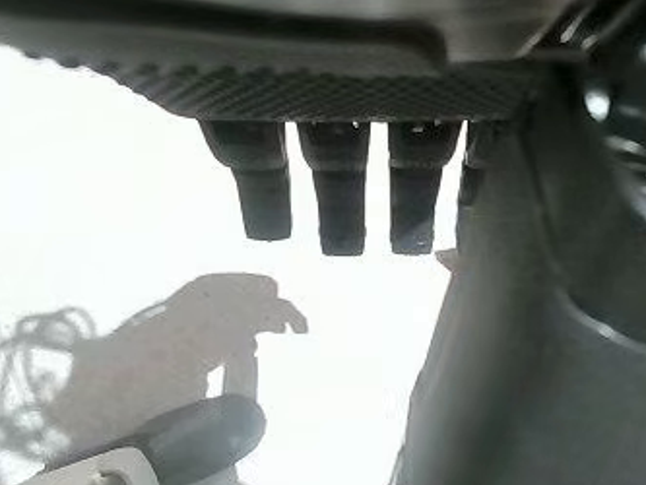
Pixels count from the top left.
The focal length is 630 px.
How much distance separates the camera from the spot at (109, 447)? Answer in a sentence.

That's 57.0cm.

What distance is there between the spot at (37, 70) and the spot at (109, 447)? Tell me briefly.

Approximately 36.7cm.

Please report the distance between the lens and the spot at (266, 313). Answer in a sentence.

It's 63.2cm away.

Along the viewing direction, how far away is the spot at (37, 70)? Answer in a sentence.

The spot at (37, 70) sits about 65.5cm away.

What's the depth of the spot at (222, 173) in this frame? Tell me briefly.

Around 66.1cm.

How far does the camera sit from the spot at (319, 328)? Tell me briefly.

About 63.7cm from the camera.

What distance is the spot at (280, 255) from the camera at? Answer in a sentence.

That's 64.9cm.

